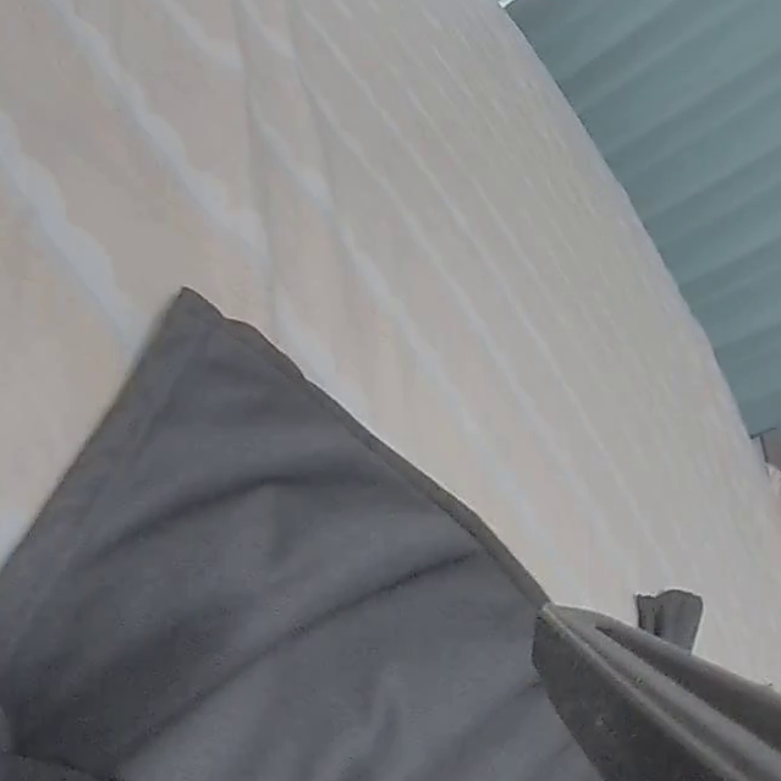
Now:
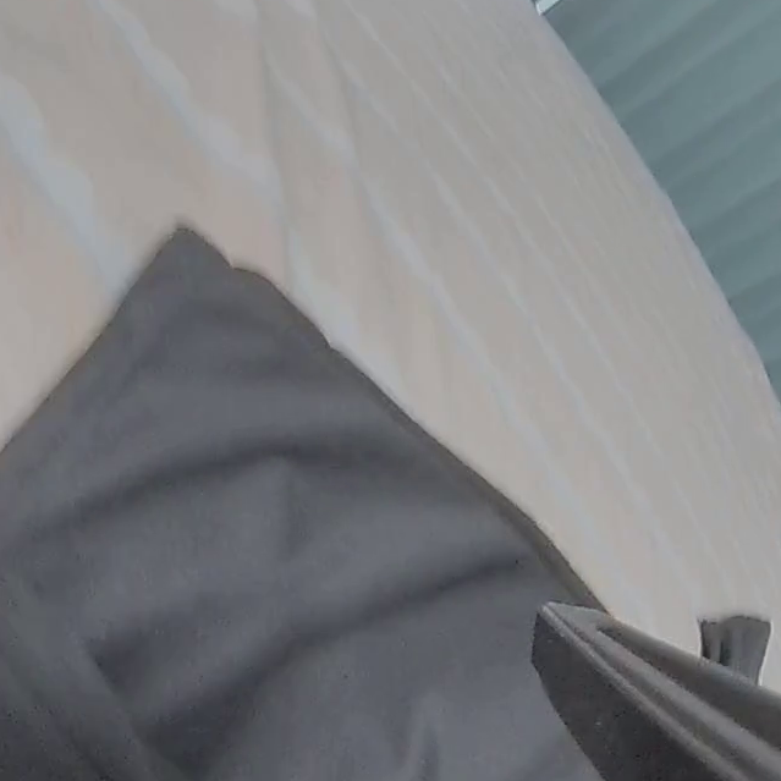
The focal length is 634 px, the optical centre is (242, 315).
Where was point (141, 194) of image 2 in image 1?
[149, 261]
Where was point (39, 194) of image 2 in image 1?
[66, 270]
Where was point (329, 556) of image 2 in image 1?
[309, 563]
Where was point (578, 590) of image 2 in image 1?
[523, 581]
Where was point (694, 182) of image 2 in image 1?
[653, 174]
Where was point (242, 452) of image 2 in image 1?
[240, 483]
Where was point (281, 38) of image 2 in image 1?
[262, 84]
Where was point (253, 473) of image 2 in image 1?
[249, 500]
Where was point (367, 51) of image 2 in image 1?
[339, 85]
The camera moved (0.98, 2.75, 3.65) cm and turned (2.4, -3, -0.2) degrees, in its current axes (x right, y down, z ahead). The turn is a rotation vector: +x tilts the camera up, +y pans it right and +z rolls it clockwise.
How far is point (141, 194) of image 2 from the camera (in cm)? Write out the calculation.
In image 1: (149, 261)
Lens distortion: small
Corrected for the turn = (149, 261) rotated by (-2.4, 3, 0.2) degrees = (183, 288)
Parallax in y = 288 - 194 = 94 px
Pixels from centre = 288 - 315 = -27 px
Depth = (focal length * move down - pixels from centre * move ahead) / parallax = (634 * 2.75 - (-27) * 3.65) / 94 = (1743.5 - (-98.55)) / 94 = 1842.05 / 94 = 19.6 cm
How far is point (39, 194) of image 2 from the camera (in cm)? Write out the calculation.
In image 1: (66, 270)
Lens distortion: small
Corrected for the turn = (66, 270) rotated by (-2.4, 3, 0.2) degrees = (102, 296)
Parallax in y = 296 - 194 = 102 px
Pixels from centre = 296 - 315 = -19 px
Depth = (focal length * move down - pixels from centre * move ahead) / parallax = (634 * 2.75 - (-19) * 3.65) / 102 = (1743.5 - (-69.35)) / 102 = 1812.85 / 102 = 17.8 cm
